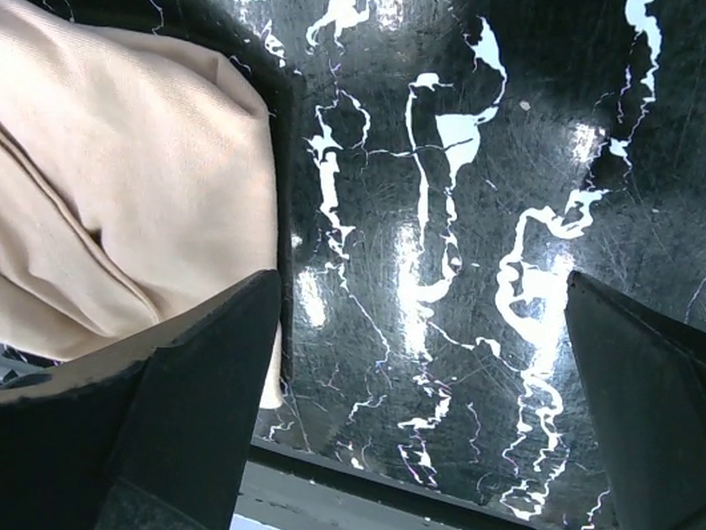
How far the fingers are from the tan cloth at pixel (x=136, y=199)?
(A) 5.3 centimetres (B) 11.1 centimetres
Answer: B
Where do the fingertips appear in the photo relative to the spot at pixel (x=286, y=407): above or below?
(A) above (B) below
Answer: A
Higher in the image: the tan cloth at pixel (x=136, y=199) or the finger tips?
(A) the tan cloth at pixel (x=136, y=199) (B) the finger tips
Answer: A
